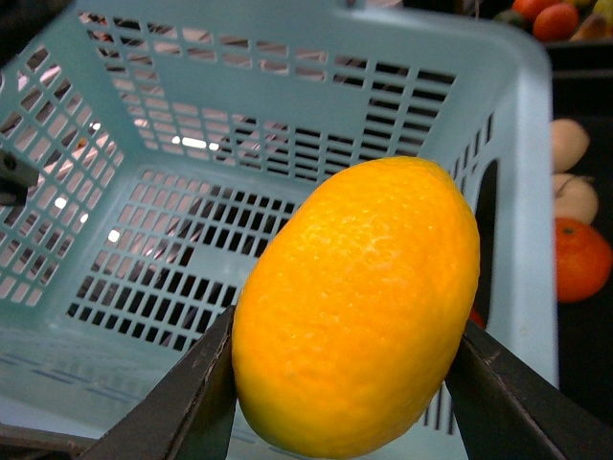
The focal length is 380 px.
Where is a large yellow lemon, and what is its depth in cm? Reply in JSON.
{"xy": [359, 302], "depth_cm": 6.9}
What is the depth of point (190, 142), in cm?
39.5
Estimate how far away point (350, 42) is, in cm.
26.2
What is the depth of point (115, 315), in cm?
36.2
